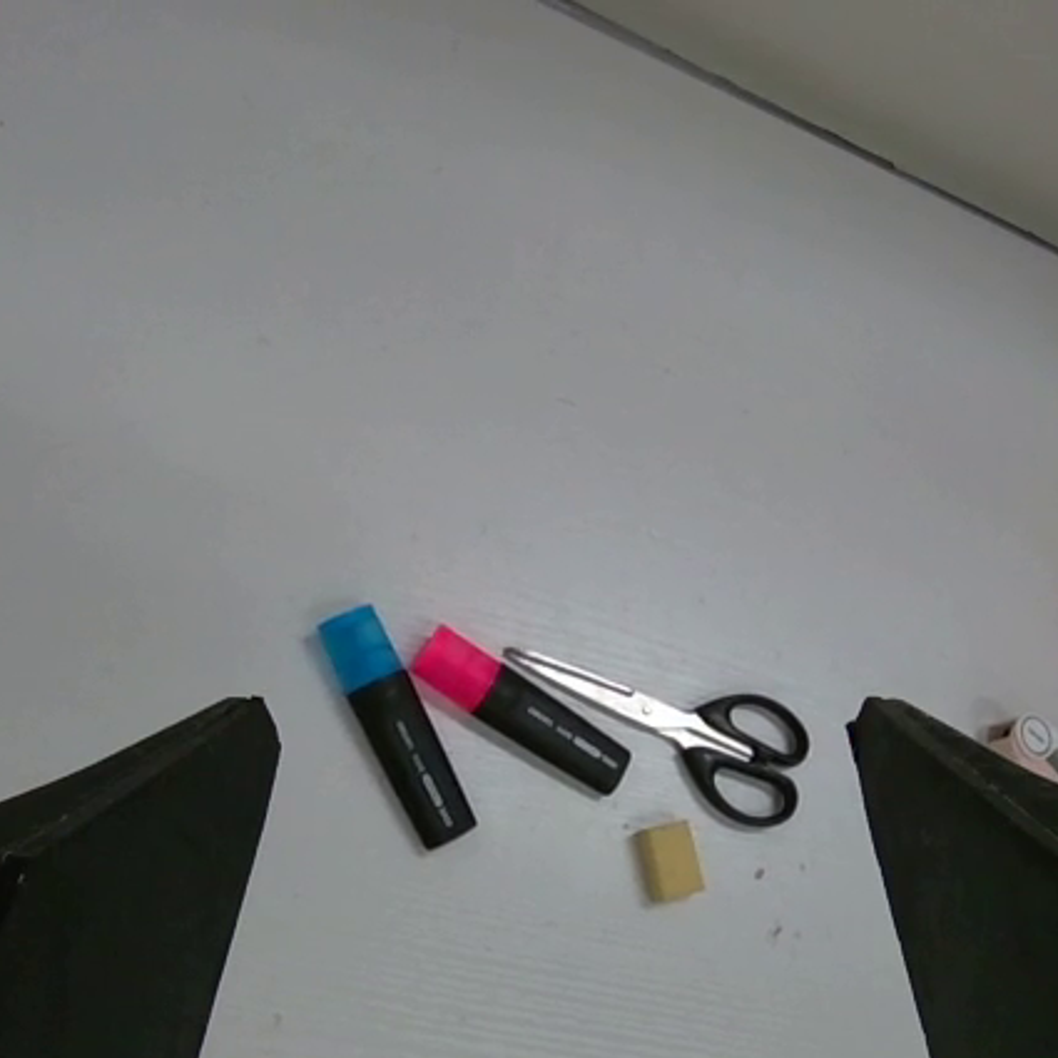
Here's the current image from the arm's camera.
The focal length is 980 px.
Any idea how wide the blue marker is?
0.025 m
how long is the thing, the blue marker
0.101 m
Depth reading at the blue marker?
0.398 m
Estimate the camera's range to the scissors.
0.464 m
